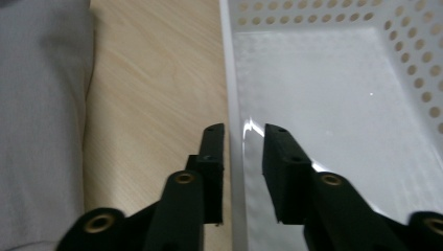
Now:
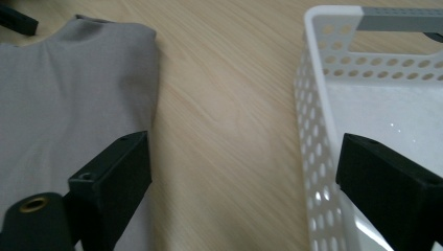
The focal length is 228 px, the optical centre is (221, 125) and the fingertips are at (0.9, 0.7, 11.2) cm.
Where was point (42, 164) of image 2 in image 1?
out of view
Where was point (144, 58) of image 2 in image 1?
[74, 21]
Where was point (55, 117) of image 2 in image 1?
out of view
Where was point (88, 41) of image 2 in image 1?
[10, 7]
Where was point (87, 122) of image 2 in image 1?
[7, 82]
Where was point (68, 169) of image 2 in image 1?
out of view
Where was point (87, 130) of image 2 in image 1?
[7, 88]
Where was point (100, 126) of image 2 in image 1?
[21, 83]
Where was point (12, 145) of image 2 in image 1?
out of view
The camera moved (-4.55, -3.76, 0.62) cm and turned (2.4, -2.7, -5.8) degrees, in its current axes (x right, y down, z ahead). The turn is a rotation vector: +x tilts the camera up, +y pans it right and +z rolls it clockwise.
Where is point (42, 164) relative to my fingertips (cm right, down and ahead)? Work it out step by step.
Match in image 1: out of view, so can't triangulate
Estimated depth: about 16.3 cm
Right of the camera: about -12.9 cm
Down from the camera: about 2.9 cm
From the fingertips = (right, down, depth) - fingertips = (-12.9, 2.9, 16.3) - (0.9, 0.7, 11.2) = (-13.8, 2.2, 5.1) cm
Would closing now pinch that exact spot? no
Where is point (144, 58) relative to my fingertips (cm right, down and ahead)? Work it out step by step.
Match in image 1: (74, 21)
Lens distortion: small
With the camera's turn undone = (74, 21) rotated by (-2.4, 2.7, 5.8) degrees = (101, 22)
Parallax in x = 101 - 144 = -43 px
Pixels from centre = 101 - 221 = -120 px
Depth = (focal length * move right - pixels from centre * move ahead) / parallax = (228 * (-4.55) - (-120) * 0.62) / (-43) = (-1037.4 - (-74.4)) / (-43) = -963 / (-43) = 22.4 cm
Right of the camera = (x - centre x) * depth / focal length = (144 - 221) * 22.4 / 228 = -7.6 cm
Down from the camera = (y - centre y) * depth / focal length = (58 - 125) * 22.4 / 228 = -6.6 cm
From the fingertips = (right, down, depth) - fingertips = (-7.6, -6.6, 22.4) - (0.9, 0.7, 11.2) = (-8.5, -7.3, 11.2) cm
Would closing now pinch that exact spot? no
